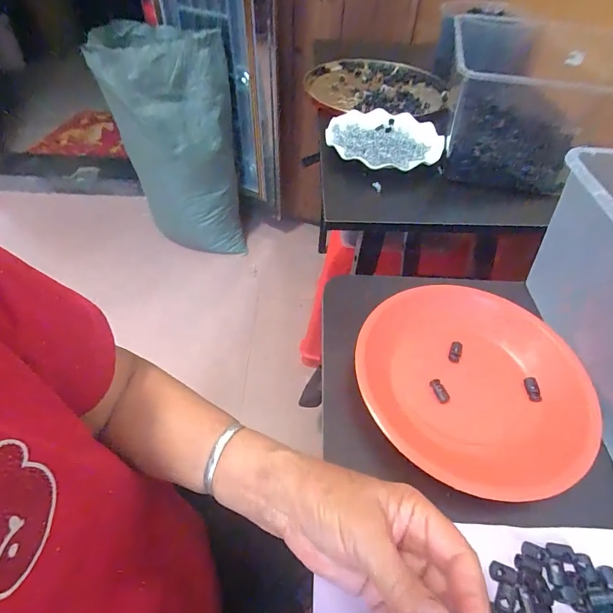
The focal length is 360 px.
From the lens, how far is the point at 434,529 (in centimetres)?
20.9

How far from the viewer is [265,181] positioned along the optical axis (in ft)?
4.95

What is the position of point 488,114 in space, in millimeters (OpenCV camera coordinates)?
(321, -338, 639)

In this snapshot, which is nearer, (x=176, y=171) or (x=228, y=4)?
(x=228, y=4)

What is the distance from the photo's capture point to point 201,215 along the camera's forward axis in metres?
1.43

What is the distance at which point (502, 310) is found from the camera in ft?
1.17

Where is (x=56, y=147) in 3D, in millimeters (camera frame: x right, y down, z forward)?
(-1442, -919, 2090)

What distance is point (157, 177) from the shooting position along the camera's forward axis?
52.57 inches

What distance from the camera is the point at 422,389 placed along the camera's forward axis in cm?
31.9

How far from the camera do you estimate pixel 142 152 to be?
127.3 cm

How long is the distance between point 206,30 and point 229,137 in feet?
1.08

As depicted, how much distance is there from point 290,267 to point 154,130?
709 mm

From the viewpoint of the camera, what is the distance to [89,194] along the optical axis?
5.907ft

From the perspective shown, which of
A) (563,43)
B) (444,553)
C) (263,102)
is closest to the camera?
(444,553)

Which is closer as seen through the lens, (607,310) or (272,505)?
(272,505)

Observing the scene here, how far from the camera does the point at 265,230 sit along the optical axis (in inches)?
63.04

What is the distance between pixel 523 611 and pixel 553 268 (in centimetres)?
49.3

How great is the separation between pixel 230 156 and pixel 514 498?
1444 millimetres

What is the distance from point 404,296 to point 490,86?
0.49 m

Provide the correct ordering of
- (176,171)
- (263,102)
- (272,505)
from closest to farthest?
(272,505) → (176,171) → (263,102)

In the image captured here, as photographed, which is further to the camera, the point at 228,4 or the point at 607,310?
the point at 228,4

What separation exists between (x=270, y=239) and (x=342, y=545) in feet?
4.86

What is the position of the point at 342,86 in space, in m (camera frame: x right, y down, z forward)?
(0.076, -0.468, 0.771)
